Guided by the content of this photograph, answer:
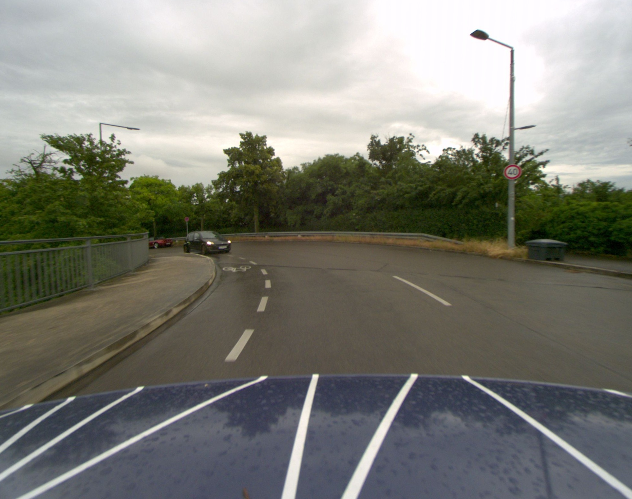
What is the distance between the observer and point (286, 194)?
28263mm

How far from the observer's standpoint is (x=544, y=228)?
14.5 metres

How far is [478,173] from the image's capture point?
15.4 metres

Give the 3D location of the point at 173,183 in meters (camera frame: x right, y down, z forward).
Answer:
(-16.50, -7.72, 33.37)

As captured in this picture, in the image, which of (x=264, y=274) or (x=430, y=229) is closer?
(x=264, y=274)

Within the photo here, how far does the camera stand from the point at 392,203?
21.4 metres

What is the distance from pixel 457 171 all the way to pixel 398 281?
1138 centimetres

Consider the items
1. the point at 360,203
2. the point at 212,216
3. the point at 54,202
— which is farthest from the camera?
the point at 212,216

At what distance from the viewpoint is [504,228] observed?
14.2 m

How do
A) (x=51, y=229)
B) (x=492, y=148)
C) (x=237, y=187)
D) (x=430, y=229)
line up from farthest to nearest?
(x=237, y=187) → (x=430, y=229) → (x=492, y=148) → (x=51, y=229)

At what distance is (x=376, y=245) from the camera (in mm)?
18753

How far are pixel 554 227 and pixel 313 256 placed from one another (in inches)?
437

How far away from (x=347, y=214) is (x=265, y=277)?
1656 centimetres

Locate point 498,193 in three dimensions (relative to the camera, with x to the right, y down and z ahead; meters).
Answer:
(9.03, -2.75, 14.20)

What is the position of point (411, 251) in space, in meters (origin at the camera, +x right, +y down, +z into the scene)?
(5.25, 0.07, 16.10)

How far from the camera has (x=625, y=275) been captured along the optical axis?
8.00 m

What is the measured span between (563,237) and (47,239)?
21.0 metres

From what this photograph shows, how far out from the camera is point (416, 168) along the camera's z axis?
750 inches

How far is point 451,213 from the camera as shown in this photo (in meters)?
16.9

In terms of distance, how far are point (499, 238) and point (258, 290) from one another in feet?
41.1

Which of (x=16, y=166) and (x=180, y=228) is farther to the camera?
(x=180, y=228)

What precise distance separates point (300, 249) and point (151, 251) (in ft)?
30.5
